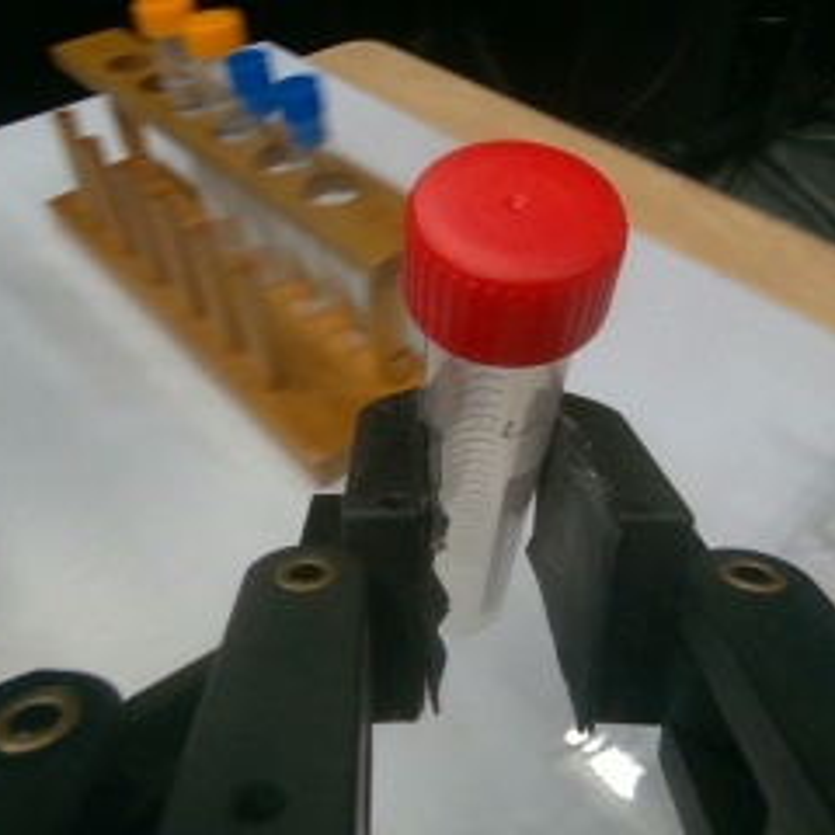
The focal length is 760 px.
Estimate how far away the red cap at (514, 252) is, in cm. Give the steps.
Physical size ≈ 1.9 cm
Edge pixels: (514, 144), (514, 363)
Apparent size = 363 − 144 = 219 px
Distance from the camera = focal length × physical size ÷ apparent size = 760 × 1.9 ÷ 219 = 6.6 cm
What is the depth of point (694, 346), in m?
0.332
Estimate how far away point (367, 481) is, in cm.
7.7
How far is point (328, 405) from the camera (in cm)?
29.0
